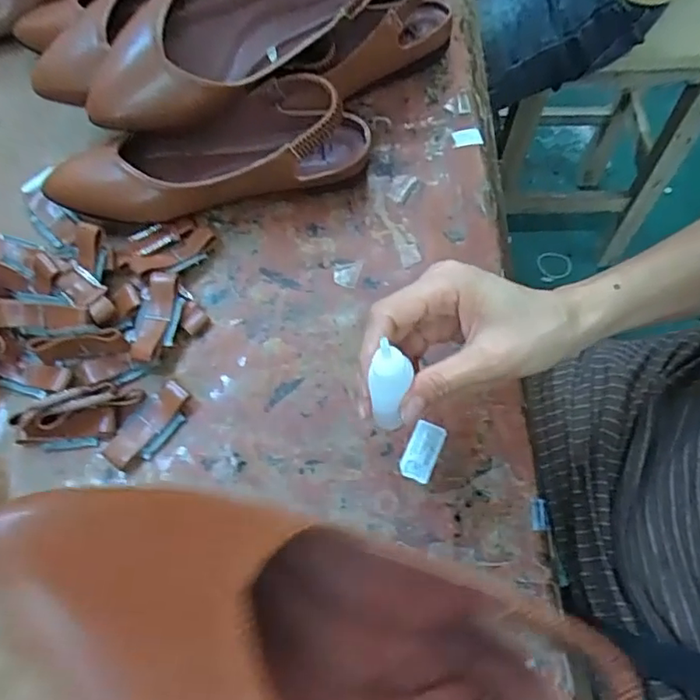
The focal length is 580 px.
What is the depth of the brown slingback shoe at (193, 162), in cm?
43.1
